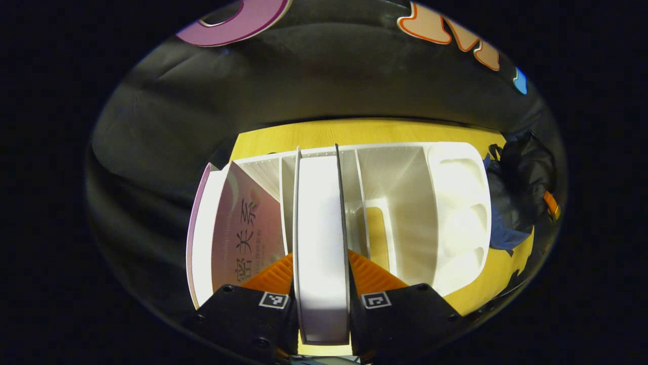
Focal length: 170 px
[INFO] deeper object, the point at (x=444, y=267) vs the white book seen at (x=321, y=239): point at (x=444, y=267)
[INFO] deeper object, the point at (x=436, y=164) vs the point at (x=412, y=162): point at (x=412, y=162)
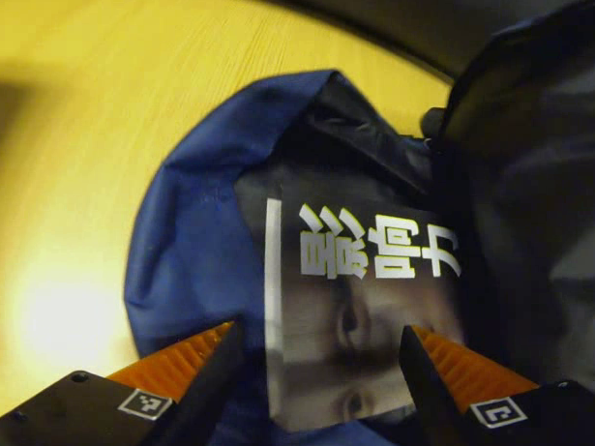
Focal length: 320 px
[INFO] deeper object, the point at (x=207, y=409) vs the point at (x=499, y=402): point at (x=207, y=409)
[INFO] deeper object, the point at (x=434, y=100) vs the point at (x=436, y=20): point at (x=434, y=100)
